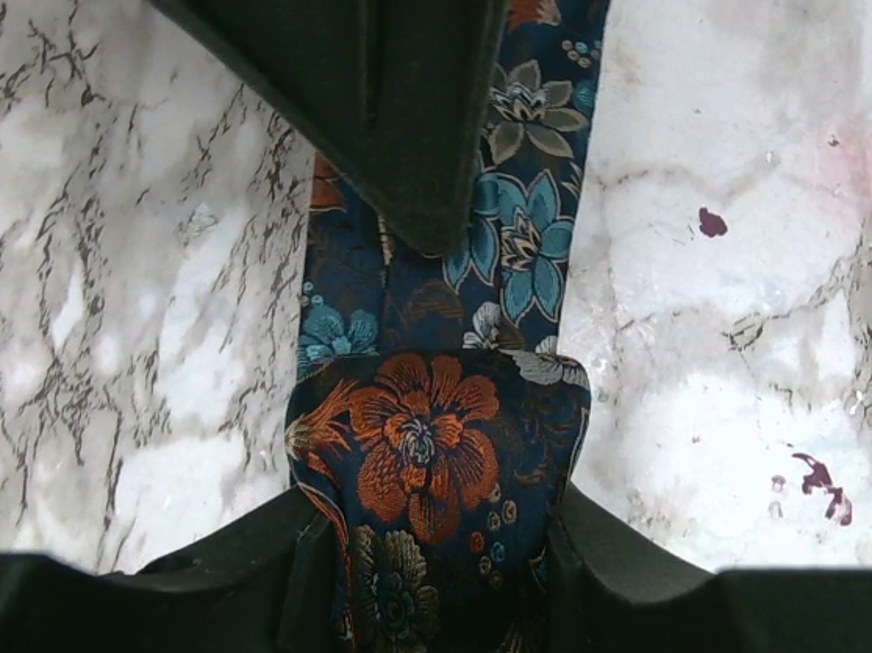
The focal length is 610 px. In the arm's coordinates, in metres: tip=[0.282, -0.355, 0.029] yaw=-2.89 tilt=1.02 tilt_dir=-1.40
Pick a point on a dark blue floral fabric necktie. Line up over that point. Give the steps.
Dark blue floral fabric necktie: pixel (439, 410)
Where the gripper would land: (446, 459)
Offset right in the picture ≈ -0.004 m
Offset up in the picture ≈ 0.007 m
Picture right, in the arm's axes = (cos(yaw), sin(yaw)) = (cos(-2.89), sin(-2.89)) = (-0.969, -0.249)
Picture up, in the arm's axes = (-sin(yaw), cos(yaw)) = (0.249, -0.969)
Move = offset right × picture right + offset up × picture up = -0.004 × (-0.969, -0.249) + 0.007 × (0.249, -0.969) = (0.006, -0.006) m
Goal = tip + move = (0.282, -0.355) + (0.006, -0.006) = (0.288, -0.361) m
Distance to move = √(0.006² + (-0.006)²) = 0.008 m
Lined up before the move (within 0.02 m)? 0.008 < 0.02, so yes
